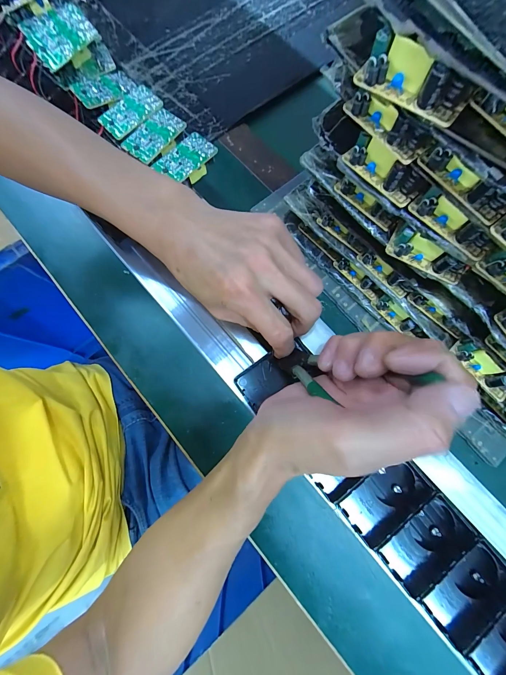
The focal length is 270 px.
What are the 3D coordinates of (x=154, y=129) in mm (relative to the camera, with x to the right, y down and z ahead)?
(-102, -217, 283)

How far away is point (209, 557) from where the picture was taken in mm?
184

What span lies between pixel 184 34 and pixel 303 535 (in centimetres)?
70.6

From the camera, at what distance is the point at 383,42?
0.149 m

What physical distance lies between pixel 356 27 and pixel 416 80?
0.067m

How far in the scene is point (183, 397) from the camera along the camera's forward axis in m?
0.320

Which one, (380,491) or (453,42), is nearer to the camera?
(453,42)

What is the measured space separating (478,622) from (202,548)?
215 millimetres

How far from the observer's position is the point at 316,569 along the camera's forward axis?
0.274m

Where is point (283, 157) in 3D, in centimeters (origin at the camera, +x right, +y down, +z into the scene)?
(4.2, -25.0, 37.8)

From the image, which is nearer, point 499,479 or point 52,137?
point 52,137

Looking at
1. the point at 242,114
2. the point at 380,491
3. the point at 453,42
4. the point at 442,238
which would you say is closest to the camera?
the point at 453,42

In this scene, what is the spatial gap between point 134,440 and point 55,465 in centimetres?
9.5

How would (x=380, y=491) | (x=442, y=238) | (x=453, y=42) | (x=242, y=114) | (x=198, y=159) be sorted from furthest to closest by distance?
(x=242, y=114), (x=198, y=159), (x=380, y=491), (x=442, y=238), (x=453, y=42)

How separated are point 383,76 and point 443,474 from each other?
0.289 metres

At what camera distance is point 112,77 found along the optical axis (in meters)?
0.301

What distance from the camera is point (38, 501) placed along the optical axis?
29.7 cm

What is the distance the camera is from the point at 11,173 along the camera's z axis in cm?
23.3

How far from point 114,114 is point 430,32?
11.58 inches

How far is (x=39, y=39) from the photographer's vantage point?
0.277 m

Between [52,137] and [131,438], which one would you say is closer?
[52,137]

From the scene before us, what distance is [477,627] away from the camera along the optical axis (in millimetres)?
200

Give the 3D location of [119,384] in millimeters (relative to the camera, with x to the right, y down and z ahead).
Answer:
(-214, 75, 435)
